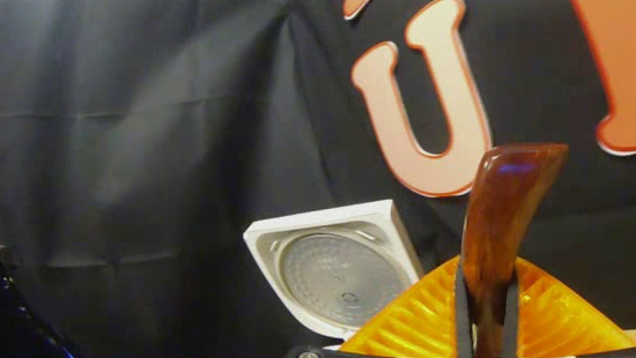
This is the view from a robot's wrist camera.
Along the camera's viewing axis, the spoon handle at (507,213) is 9.5 cm out.
The z-distance from the camera to the surface at (598,146) is 30.3 cm.
The camera's distance to the surface at (522,307) comes out to 9.8 cm.
